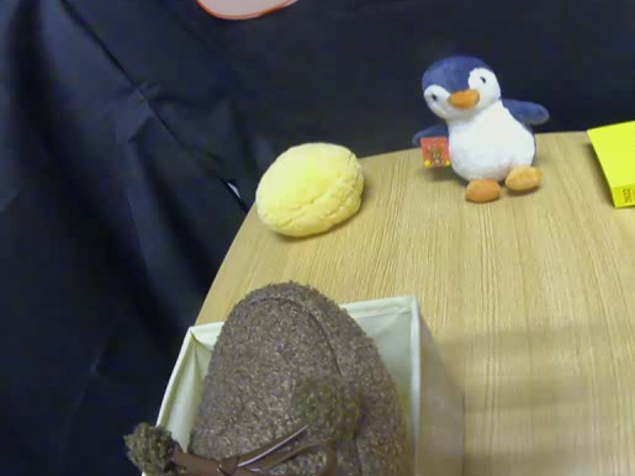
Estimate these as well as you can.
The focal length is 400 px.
Q: Which one is closer up, the spot at pixel x=69, y=460 or the spot at pixel x=128, y=273?
A: The spot at pixel x=69, y=460.
Q: Depth check: which is nearer the camera, the spot at pixel x=280, y=454 or the spot at pixel x=446, y=232?
A: The spot at pixel x=280, y=454.
Q: The spot at pixel x=386, y=216 — depth? No need to be exact.
A: About 598 millimetres.
